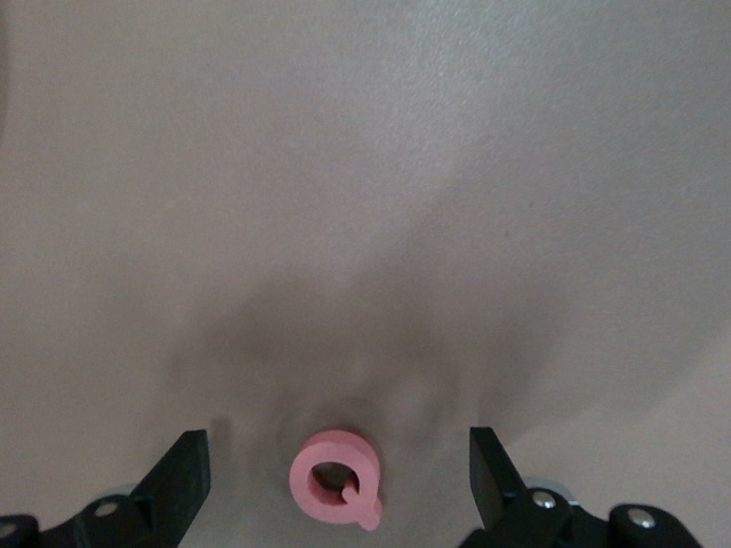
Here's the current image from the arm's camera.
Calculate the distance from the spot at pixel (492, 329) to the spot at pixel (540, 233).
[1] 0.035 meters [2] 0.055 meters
1

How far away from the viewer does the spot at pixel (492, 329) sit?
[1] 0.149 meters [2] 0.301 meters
1

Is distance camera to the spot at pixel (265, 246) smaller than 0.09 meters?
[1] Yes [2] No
2

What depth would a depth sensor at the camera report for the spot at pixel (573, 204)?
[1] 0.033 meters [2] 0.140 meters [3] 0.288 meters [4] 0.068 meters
2

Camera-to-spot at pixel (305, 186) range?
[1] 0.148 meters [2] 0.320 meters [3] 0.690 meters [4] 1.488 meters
1

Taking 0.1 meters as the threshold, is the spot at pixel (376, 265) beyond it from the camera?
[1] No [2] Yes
2

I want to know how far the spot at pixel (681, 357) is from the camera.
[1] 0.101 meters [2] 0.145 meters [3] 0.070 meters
2

